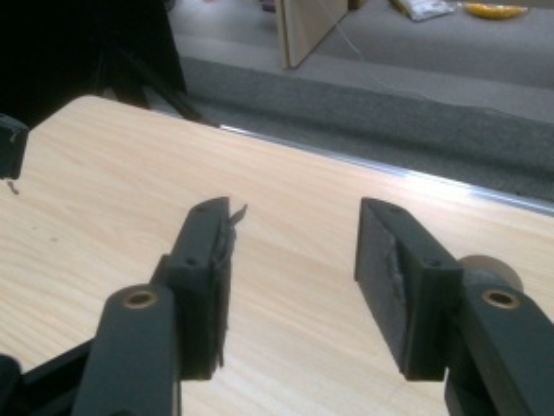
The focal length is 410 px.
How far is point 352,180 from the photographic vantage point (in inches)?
15.73

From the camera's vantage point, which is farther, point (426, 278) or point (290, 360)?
point (290, 360)

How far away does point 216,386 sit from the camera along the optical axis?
0.928ft

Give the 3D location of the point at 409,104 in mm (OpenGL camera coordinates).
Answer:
(471, 369, -1487)

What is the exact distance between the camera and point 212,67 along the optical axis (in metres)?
1.83

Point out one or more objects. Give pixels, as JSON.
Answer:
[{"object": "metal floor rail", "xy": [464, 188]}]

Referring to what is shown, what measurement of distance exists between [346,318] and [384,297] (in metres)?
0.23

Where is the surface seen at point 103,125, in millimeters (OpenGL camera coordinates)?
(-222, 105, -512)

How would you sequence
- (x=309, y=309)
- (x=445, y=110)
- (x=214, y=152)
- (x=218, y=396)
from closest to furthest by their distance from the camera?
(x=218, y=396)
(x=309, y=309)
(x=214, y=152)
(x=445, y=110)

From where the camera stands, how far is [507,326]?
0.06 m

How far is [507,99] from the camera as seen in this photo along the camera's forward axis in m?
1.45

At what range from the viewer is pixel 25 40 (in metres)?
1.12

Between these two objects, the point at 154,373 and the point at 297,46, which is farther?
the point at 297,46

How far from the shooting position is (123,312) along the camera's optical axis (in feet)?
0.21

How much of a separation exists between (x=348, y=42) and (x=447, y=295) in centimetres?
192.4

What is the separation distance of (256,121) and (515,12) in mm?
1261

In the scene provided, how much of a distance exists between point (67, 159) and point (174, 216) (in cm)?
18.2

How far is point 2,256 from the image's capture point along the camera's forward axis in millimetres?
383
